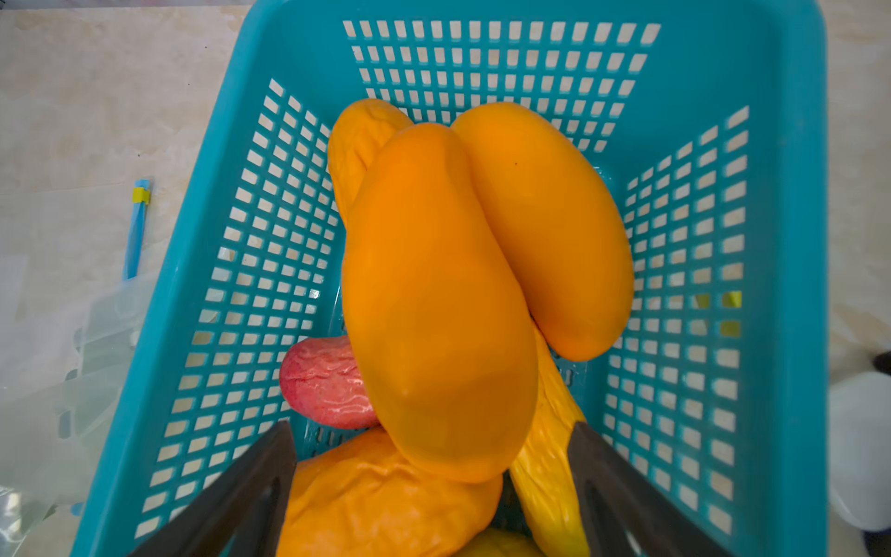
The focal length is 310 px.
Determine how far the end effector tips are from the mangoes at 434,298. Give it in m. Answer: About 0.044 m.
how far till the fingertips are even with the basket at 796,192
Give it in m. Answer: About 0.048 m.
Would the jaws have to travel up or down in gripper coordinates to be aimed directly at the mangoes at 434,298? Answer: Up.
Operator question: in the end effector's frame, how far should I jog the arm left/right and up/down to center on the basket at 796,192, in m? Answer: 0.127 m right, 0.061 m up.
